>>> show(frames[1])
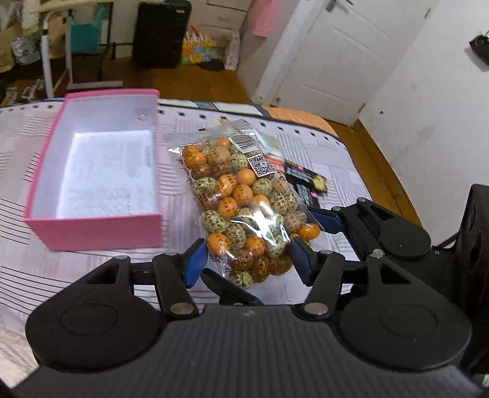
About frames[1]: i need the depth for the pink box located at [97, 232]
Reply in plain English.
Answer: 0.249 m from the camera.
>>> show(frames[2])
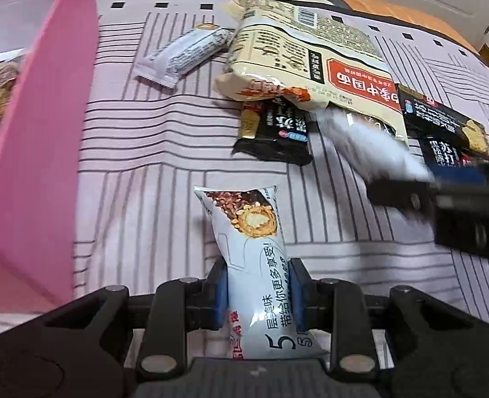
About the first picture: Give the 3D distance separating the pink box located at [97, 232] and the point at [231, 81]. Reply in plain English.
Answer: Around 1.574 m, point to point.
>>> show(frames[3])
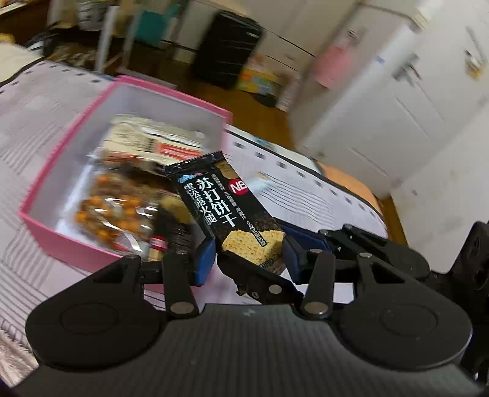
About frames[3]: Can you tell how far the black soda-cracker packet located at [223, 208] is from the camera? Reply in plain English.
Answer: About 0.159 m from the camera.
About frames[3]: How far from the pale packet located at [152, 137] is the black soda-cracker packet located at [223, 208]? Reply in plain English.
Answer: The distance is about 0.193 m.
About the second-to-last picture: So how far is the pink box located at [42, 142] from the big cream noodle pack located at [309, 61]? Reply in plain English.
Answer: I get 0.197 m.
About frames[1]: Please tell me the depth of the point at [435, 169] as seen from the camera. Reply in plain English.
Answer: 1.134 m.
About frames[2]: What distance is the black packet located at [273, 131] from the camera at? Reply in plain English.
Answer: Roughly 0.240 m from the viewpoint.
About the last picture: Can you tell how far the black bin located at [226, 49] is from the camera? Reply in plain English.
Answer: Depth: 1.241 m.
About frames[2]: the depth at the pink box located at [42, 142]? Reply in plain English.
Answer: About 0.147 m from the camera.
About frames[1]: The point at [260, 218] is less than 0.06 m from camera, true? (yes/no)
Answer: no
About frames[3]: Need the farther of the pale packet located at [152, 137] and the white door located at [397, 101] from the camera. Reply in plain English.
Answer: It's the white door.
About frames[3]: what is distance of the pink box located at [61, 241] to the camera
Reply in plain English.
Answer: It's about 0.147 m away.
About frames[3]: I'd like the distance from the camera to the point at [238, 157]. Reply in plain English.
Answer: Close to 0.469 m.
